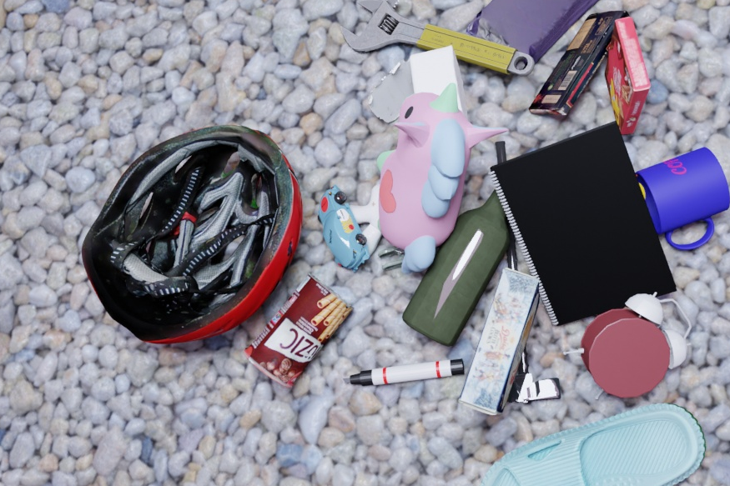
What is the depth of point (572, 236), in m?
0.850
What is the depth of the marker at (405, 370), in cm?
91.2
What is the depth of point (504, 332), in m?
0.809
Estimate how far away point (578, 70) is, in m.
0.942
